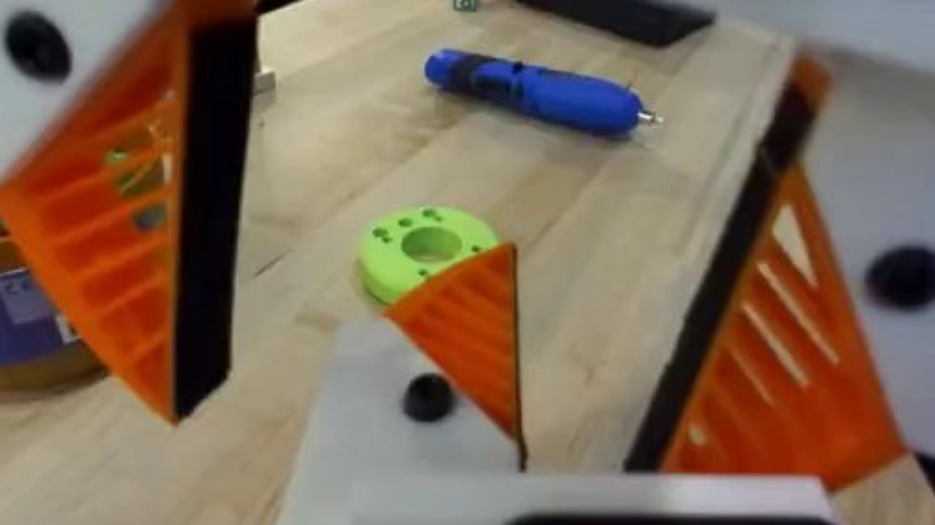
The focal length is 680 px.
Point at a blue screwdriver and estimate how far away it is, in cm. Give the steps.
Location: (582, 103)
Endpoints: (425, 63), (660, 122)
Span in pixels = √((660 - 425)² + (122 - 63)²) = 242 px
Physical span ≈ 22.5 cm
Distance = focal length × physical span / span in pixels = 680 × 22.5 / 242 = 63.2 cm
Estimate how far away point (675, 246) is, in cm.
47.7
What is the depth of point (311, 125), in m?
0.575
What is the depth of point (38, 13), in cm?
11.4
